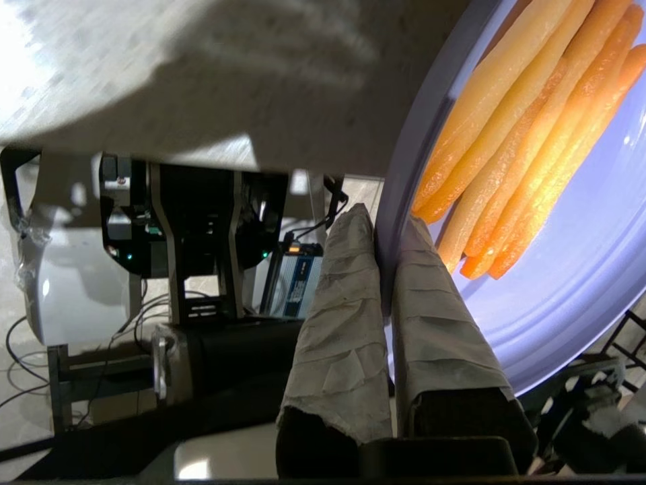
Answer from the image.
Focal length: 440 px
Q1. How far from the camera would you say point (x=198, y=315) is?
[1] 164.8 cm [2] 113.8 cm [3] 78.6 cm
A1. [3]

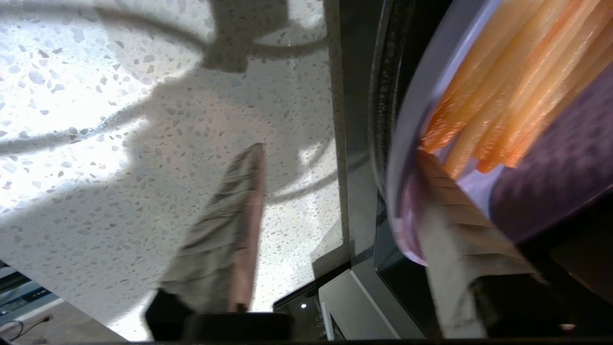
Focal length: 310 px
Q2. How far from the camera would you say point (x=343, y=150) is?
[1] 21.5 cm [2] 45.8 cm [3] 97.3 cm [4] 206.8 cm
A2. [1]

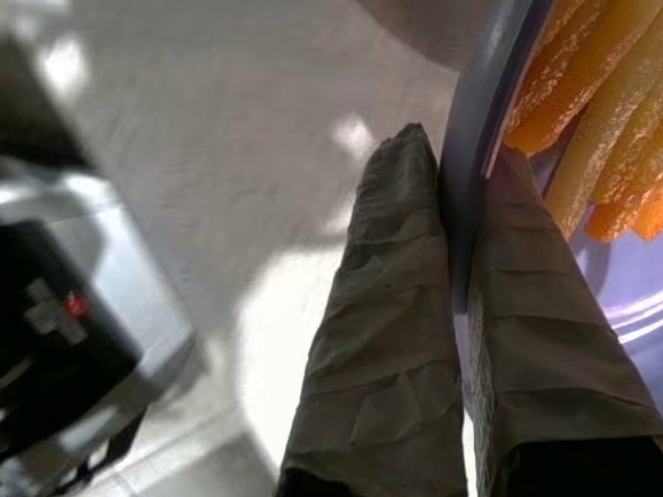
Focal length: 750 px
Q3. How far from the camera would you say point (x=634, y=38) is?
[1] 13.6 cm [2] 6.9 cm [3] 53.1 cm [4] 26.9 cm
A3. [1]

